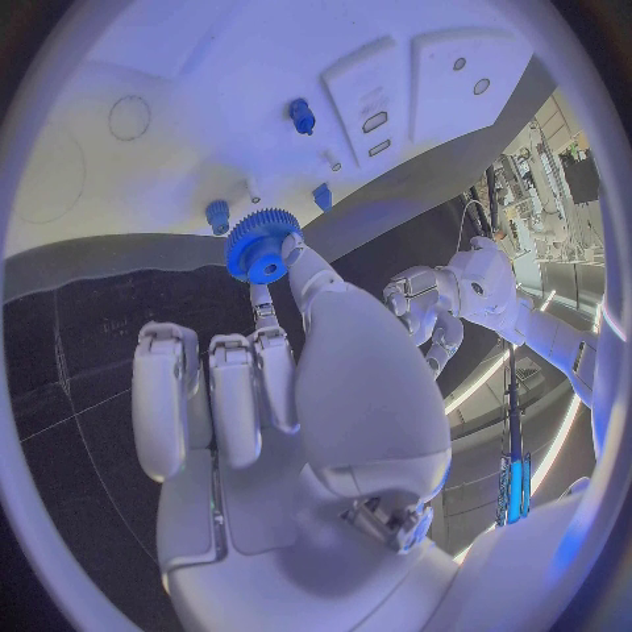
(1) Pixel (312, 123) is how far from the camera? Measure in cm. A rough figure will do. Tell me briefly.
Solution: Around 9 cm.
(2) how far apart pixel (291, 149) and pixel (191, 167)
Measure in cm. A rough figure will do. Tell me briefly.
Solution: They're about 8 cm apart.
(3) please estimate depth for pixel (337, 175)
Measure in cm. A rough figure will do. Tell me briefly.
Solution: Pixel (337, 175) sits about 18 cm away.
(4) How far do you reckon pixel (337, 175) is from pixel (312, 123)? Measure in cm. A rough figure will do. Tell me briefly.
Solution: About 10 cm.
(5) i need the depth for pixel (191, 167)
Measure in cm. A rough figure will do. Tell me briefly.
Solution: I'd estimate 9 cm.
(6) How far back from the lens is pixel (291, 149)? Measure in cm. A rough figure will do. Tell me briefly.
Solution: Pixel (291, 149) sits about 12 cm away.
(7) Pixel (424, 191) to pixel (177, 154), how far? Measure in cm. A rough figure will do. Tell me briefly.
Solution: Roughly 44 cm.
